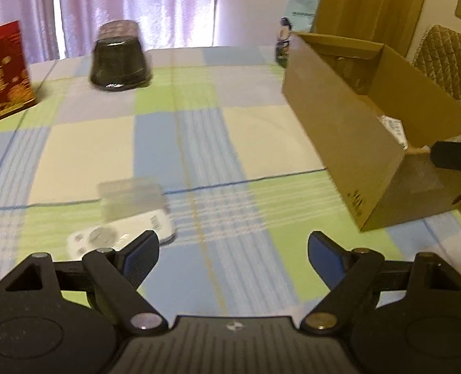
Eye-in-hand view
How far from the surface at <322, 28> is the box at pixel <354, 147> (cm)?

56.6

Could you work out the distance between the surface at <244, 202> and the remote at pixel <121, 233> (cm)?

14.9

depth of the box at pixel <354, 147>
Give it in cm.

33.4

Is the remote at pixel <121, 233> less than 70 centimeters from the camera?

Yes.

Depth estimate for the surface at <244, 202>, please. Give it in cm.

36.0

